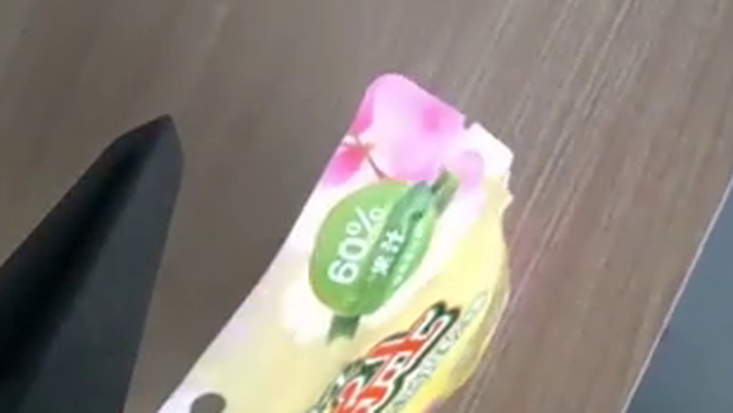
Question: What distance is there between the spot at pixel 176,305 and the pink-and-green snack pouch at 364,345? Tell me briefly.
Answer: Estimated: 0.213 m.

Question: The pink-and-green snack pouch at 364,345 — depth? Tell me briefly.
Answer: 0.193 m, roughly.

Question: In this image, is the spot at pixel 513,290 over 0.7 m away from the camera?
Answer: Nope

